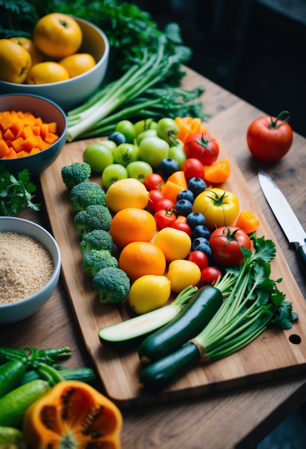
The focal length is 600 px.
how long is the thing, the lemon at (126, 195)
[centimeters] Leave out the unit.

6.9

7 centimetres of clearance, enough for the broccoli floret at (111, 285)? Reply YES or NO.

YES.

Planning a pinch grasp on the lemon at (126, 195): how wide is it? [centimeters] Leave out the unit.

4.5

